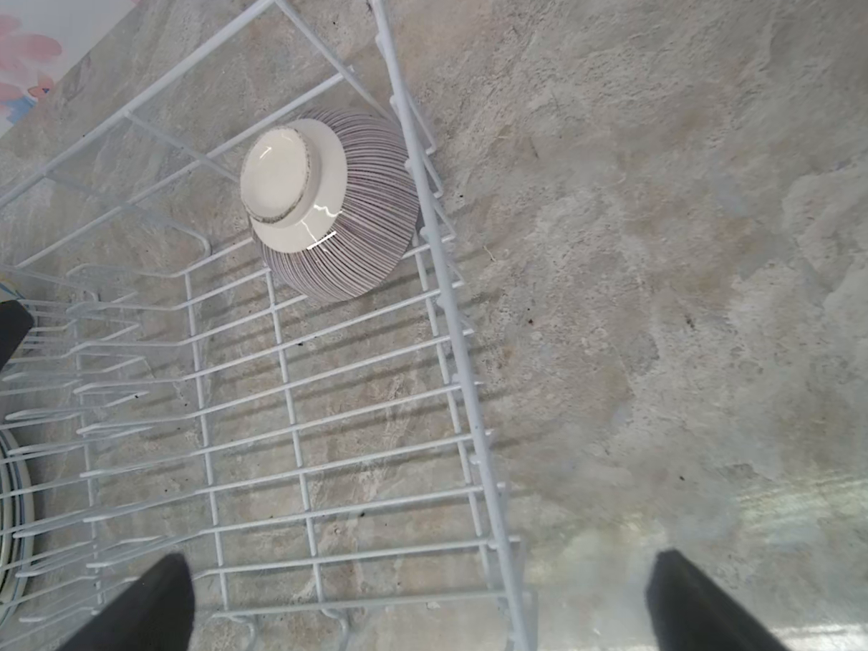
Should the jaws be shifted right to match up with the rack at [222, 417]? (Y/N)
N.
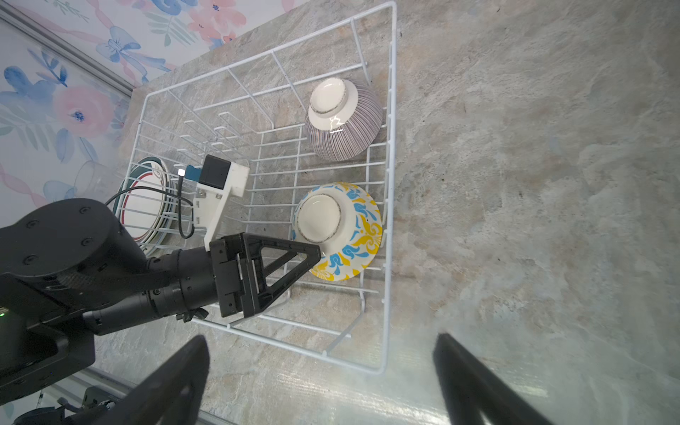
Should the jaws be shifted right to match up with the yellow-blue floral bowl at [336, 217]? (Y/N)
Y.
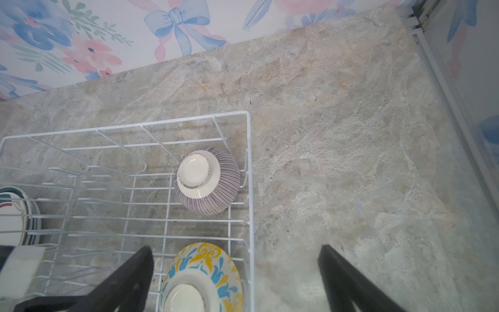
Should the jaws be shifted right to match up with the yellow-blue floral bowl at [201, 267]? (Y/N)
N.
